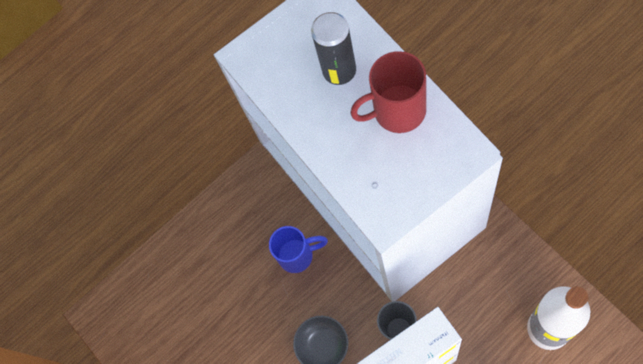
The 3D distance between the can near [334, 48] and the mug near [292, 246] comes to 1.8 ft.
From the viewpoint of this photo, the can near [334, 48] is 3.7 ft away.
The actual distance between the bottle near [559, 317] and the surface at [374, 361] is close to 1.0 ft.
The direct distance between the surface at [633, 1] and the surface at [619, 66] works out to 0.7 ft.
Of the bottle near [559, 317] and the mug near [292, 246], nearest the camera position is the bottle.
